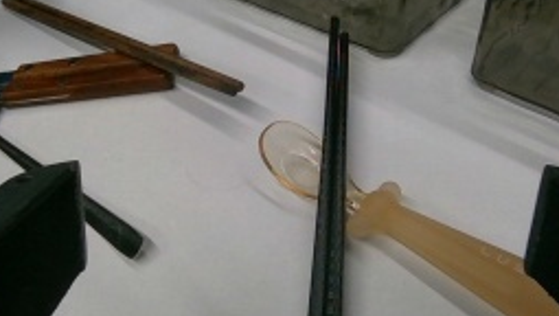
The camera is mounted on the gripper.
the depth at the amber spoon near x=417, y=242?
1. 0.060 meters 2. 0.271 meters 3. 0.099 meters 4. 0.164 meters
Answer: 4
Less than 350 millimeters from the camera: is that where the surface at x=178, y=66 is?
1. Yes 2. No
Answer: 1
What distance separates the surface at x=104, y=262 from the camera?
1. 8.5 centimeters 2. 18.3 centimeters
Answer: 2
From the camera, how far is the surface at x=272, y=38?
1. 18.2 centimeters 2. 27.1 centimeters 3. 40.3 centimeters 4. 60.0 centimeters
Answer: 2
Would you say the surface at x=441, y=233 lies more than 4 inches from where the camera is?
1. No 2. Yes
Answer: 2
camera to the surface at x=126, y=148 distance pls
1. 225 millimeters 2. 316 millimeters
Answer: 1
